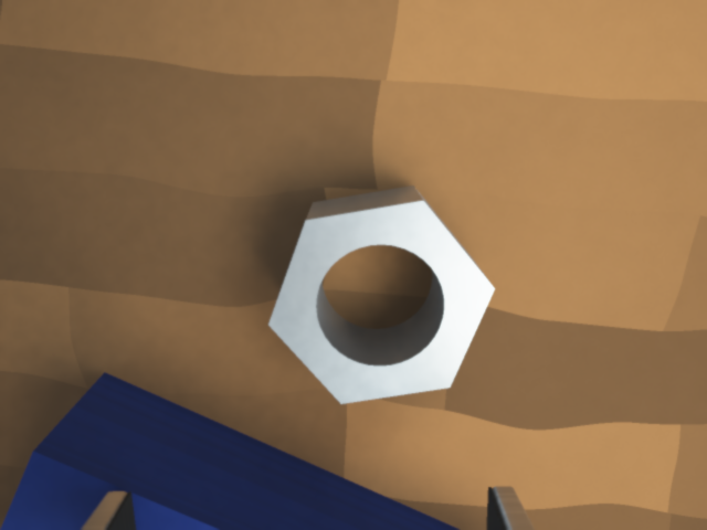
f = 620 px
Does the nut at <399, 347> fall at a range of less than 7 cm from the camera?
no
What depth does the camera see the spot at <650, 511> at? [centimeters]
15.6 cm
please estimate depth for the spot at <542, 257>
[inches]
5.5 in
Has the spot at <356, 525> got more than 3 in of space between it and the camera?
yes
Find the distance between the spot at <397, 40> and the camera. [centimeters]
12.7 cm
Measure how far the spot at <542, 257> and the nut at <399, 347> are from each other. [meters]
0.039 m
